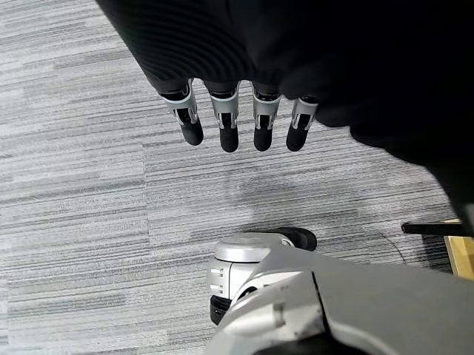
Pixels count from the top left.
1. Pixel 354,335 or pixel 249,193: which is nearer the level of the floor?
pixel 249,193
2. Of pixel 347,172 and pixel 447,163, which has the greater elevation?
pixel 447,163
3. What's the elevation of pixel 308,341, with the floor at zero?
48 cm
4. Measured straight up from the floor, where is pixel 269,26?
54 cm
